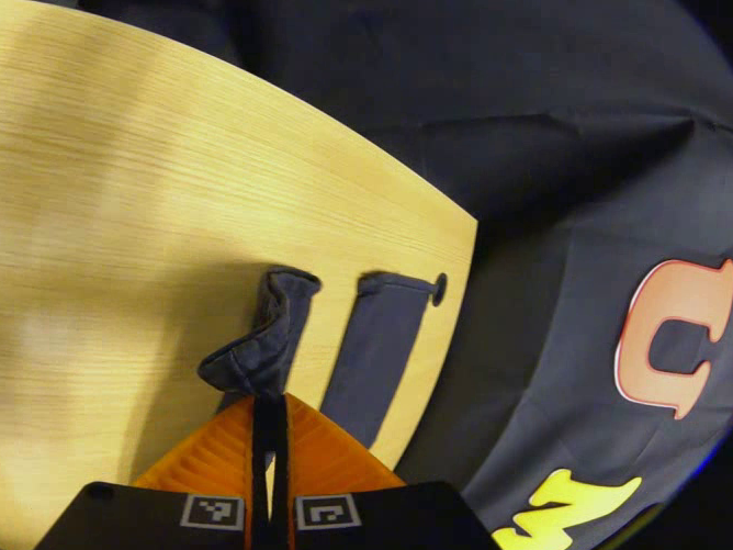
**So which is further, the point at x=134, y=168 or the point at x=378, y=118?**
the point at x=378, y=118

**closer one? the point at x=141, y=502 / the point at x=209, y=279**
the point at x=141, y=502

**Camera-to-point at x=124, y=233 range (centimetres)?**
15 cm

**Based on this photo, what's the distance between the point at x=134, y=168 and the point at x=210, y=175 (centimetres)?**
5 cm

**More than 5.2 cm between the camera and the point at x=130, y=77? Reply YES or NO.**
YES

**For this image, is the point at x=210, y=175 less than 10 cm away from the camera? Reply YES or NO.**
NO

